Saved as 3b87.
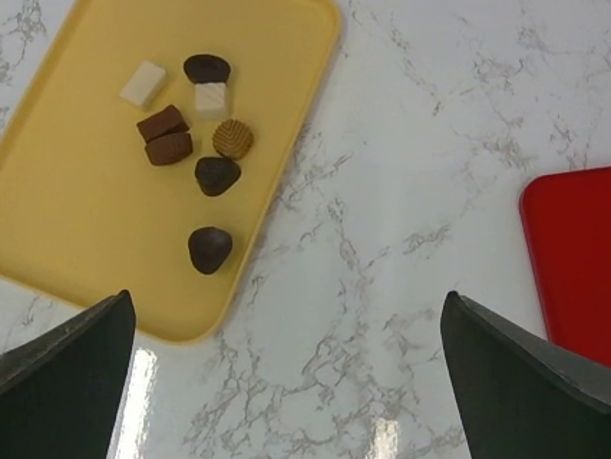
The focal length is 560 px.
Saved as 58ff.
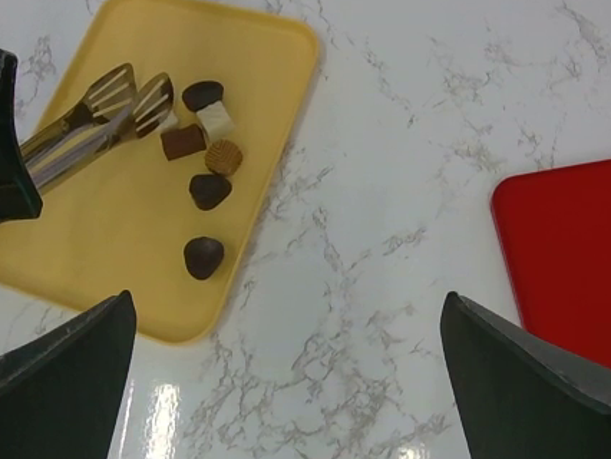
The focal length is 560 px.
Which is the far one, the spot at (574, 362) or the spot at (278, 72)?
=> The spot at (278, 72)
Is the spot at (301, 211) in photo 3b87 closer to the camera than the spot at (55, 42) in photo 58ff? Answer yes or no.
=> Yes
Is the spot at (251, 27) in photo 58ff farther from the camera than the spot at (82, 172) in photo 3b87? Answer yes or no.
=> Yes
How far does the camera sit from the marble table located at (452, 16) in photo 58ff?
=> 51.0 cm
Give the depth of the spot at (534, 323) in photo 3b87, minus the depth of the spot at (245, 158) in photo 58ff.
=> -8.0 cm
